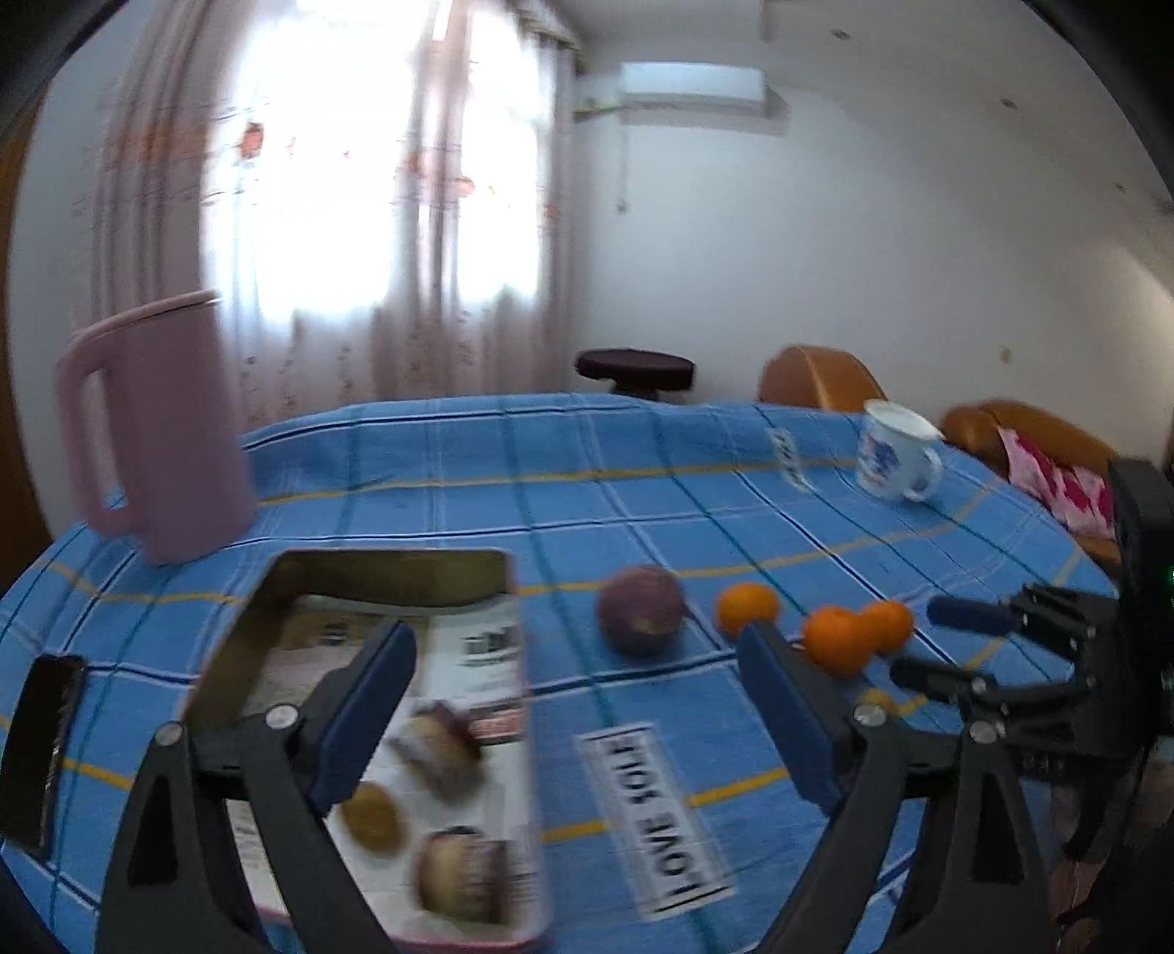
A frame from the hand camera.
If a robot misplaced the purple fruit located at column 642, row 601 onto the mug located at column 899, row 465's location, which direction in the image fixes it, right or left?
left
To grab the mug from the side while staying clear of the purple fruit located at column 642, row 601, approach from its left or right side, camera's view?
right
